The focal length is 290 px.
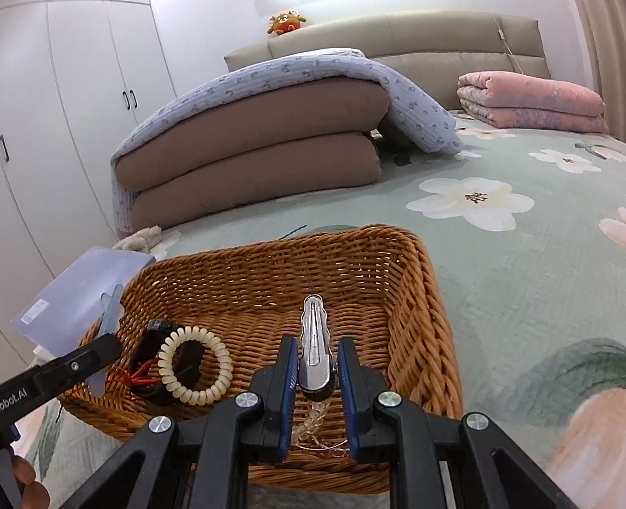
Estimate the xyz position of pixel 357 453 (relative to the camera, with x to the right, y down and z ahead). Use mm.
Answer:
(12, 53, 63)

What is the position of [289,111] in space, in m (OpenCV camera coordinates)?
(-0.043, -0.267, 0.489)

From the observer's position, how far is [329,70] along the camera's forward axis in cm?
45.1

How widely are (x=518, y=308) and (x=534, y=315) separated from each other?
0.62 inches

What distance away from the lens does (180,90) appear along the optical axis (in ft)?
5.425

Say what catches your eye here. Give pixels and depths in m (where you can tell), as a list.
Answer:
- silver metal clip (314, 334): 0.123 m
- black watch (154, 334): 0.192 m
- flowered bedspread (529, 288): 0.202 m
- cream spiral hair tie (196, 368)
- red cord (136, 377)

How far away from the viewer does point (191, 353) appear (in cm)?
18.8

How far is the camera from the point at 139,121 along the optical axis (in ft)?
4.492

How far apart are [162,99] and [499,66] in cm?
207.2

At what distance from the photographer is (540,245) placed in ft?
0.799

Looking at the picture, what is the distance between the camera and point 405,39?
113.7cm

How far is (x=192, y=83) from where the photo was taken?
1619 millimetres

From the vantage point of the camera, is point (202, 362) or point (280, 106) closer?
point (202, 362)

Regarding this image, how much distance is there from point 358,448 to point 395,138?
633mm

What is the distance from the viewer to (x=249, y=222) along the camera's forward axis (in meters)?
0.499

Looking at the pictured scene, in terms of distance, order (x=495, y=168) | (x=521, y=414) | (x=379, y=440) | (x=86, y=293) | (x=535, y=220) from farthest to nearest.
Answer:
(x=495, y=168)
(x=86, y=293)
(x=535, y=220)
(x=521, y=414)
(x=379, y=440)

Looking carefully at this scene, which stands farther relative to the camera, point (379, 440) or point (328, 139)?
point (328, 139)

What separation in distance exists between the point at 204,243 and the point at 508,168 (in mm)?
595
